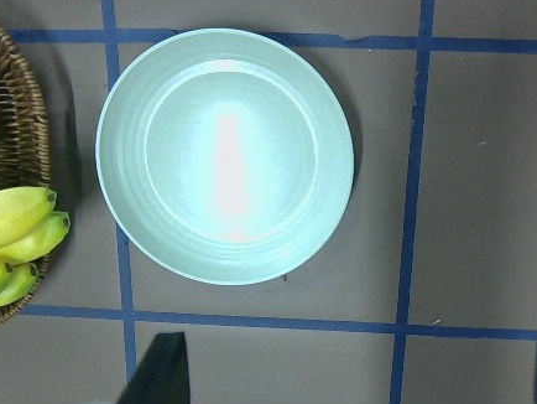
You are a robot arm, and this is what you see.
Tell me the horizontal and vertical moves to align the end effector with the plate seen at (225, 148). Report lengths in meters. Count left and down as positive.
+0.092, -0.018
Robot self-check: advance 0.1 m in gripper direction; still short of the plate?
yes
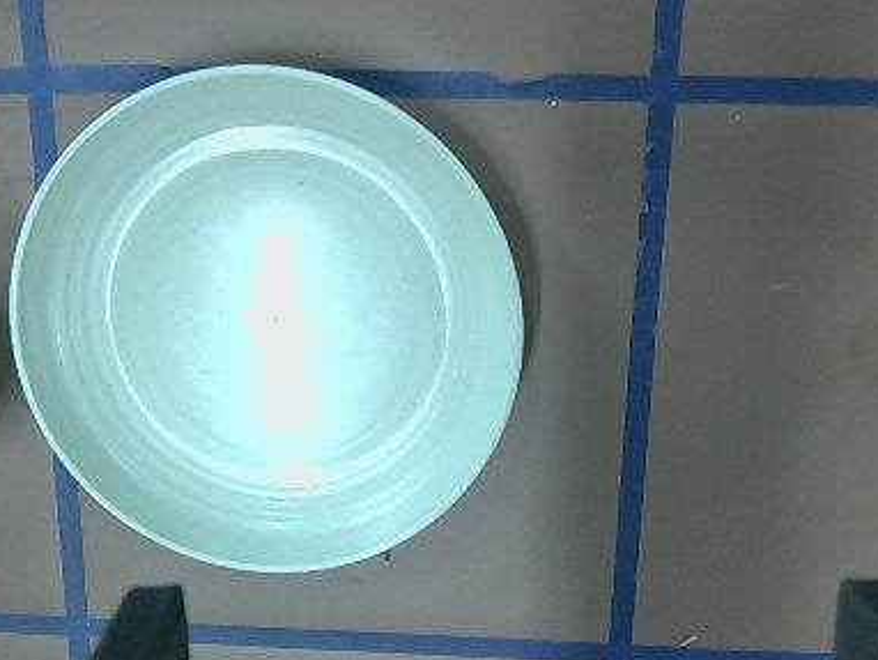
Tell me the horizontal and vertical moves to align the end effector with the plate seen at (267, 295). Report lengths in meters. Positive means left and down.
+0.083, -0.002
